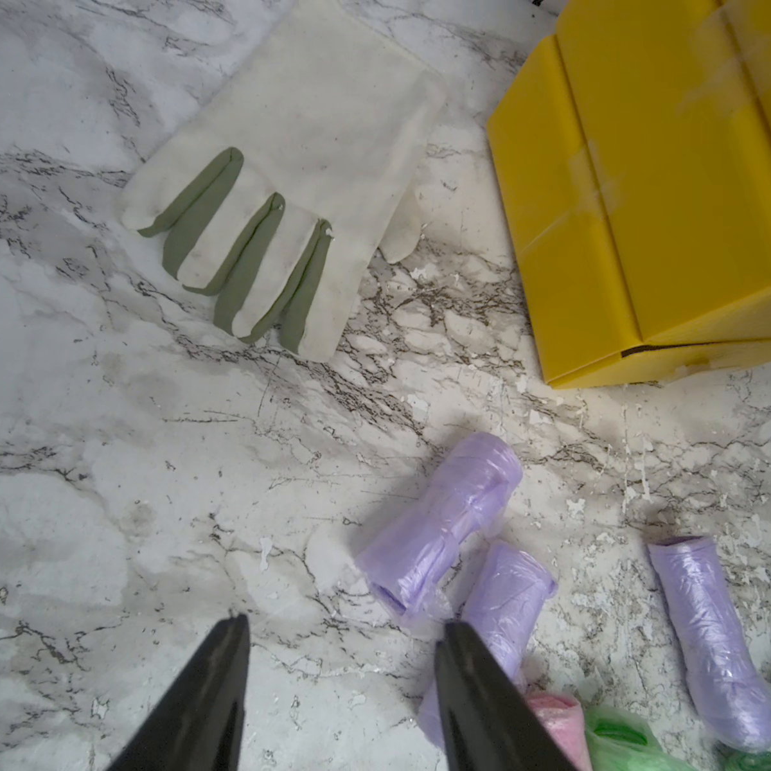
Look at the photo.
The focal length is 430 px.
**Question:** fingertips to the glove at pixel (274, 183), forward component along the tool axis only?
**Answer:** 23.4 centimeters

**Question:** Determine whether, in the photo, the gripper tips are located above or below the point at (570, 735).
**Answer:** above

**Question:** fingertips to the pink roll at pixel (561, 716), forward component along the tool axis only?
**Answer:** 6.2 centimeters

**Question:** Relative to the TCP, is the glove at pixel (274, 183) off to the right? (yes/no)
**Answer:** no

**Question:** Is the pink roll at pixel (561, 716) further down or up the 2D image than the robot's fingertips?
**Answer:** down

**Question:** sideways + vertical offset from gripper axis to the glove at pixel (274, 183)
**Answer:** 4.0 centimeters to the left, then 7.6 centimeters up

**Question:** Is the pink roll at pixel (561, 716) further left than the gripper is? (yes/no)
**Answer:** no

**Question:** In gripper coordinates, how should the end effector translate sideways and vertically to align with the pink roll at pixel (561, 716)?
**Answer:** 11.1 centimeters to the right, then 14.4 centimeters down

